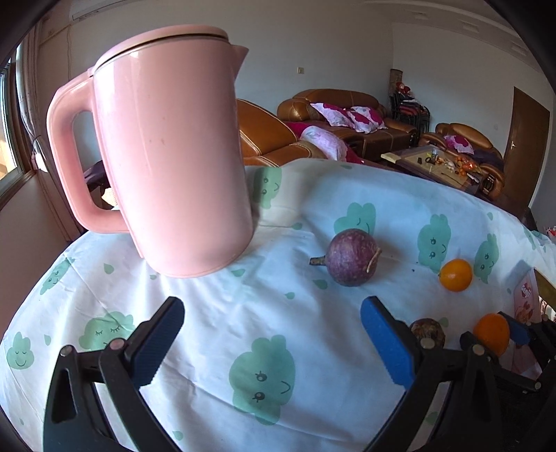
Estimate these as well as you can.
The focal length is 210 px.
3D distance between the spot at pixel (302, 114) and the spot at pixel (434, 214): 224.4 centimeters
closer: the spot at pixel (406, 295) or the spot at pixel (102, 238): The spot at pixel (406, 295)
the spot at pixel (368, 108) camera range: 233.7 centimeters
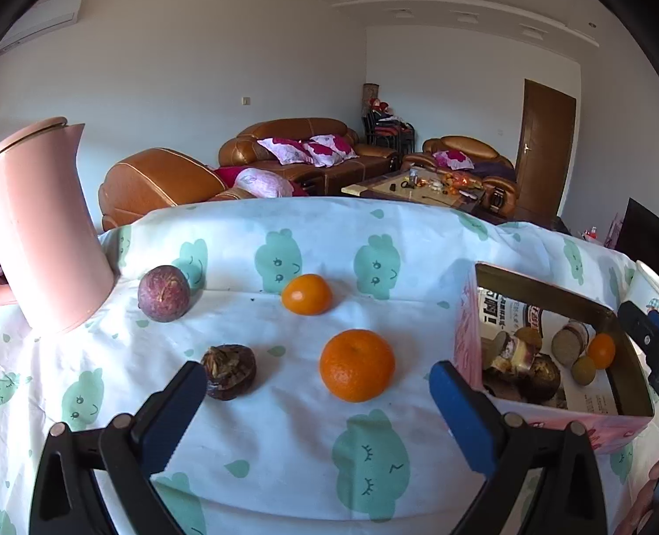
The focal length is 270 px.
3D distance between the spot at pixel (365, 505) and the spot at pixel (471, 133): 447.5 centimeters
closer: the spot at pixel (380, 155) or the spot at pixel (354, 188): The spot at pixel (354, 188)
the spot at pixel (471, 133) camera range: 333.1 centimeters
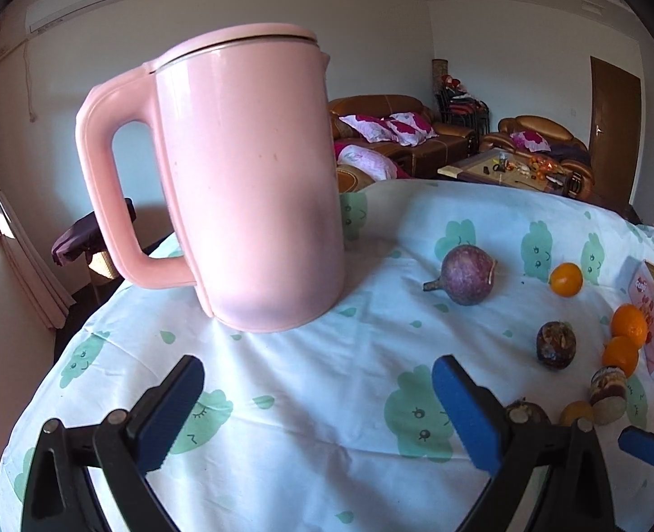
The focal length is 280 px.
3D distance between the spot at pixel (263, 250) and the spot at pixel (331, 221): 5.8 centimeters
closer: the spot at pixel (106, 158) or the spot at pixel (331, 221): The spot at pixel (106, 158)
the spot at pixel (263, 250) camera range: 17.7 centimeters
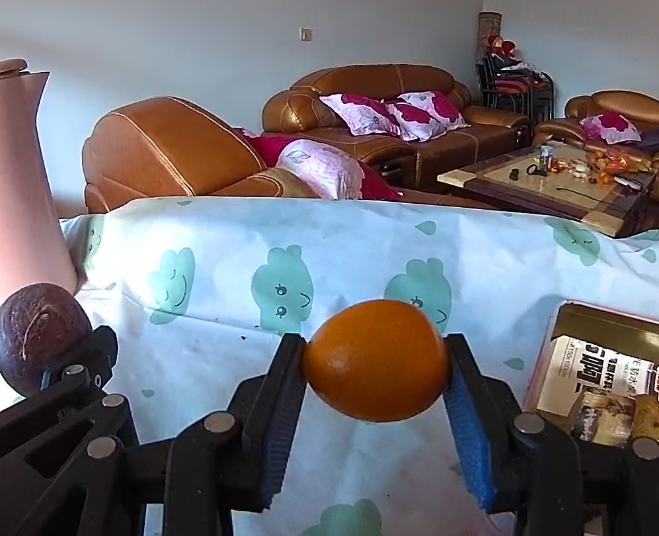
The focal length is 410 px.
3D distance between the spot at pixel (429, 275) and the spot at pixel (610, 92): 402.9 centimeters
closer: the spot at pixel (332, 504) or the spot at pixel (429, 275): The spot at pixel (332, 504)
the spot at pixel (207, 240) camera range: 30.2 centimeters
